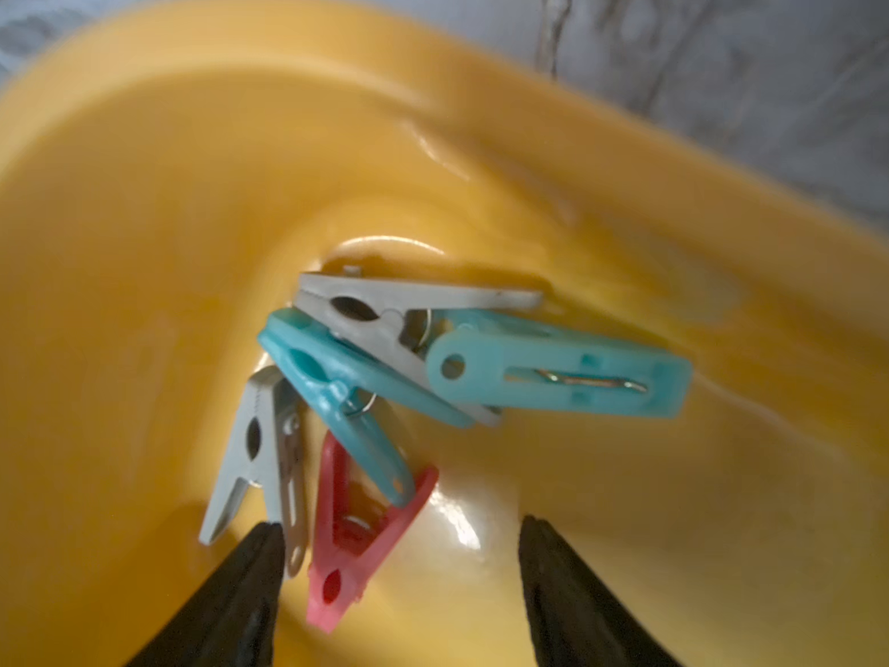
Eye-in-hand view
Projected onto the approach axis, the distance from the fingertips to the grey plastic clothespin at pixel 260,460 comes to 13 mm.
Getting the TCP in line with the teal plastic clothespin at pixel 505,360 takes 20 mm right and 46 mm up.
In the end effector frame, the vertical misalignment between the approach axis and the red clothespin at pixel 352,548 is 8 mm down.
Compared with the fingertips, the grey plastic clothespin at pixel 260,460 sits off to the side by 38 mm left.
Aligning the fingers with the grey plastic clothespin at pixel 260,460, as seen in the wrist camera, takes a vertical move of 12 mm up.
